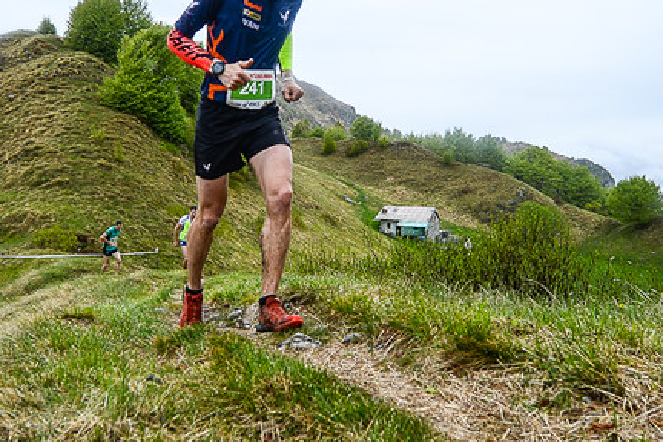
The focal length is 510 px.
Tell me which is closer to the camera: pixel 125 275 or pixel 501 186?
pixel 125 275

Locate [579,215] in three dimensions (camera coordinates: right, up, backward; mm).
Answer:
(30430, 1477, -66890)

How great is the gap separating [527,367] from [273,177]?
2574 millimetres

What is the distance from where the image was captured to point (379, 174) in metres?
77.2

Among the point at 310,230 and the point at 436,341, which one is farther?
the point at 310,230

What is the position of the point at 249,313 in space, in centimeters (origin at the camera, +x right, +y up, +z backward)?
(-93, -93, -560)

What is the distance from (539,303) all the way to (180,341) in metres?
3.27

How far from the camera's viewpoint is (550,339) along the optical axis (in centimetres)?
349

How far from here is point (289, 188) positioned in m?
4.86

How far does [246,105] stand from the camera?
477cm

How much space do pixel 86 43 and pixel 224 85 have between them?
4930cm

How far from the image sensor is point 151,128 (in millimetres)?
36449

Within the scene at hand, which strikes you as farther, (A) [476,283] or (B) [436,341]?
(A) [476,283]

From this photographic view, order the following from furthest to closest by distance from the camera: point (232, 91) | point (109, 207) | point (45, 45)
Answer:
point (45, 45)
point (109, 207)
point (232, 91)

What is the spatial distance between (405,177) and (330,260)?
67.9m

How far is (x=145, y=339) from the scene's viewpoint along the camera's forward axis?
14.8 ft

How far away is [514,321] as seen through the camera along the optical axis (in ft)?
12.9

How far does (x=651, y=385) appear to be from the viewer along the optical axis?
293cm

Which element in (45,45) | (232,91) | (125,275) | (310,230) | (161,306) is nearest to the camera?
(232,91)

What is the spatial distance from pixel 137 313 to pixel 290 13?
152 inches

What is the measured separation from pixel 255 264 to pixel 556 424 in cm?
2286

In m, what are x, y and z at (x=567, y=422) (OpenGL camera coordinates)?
(1.18, -1.00, -2.86)

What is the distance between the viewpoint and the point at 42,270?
57.1 feet
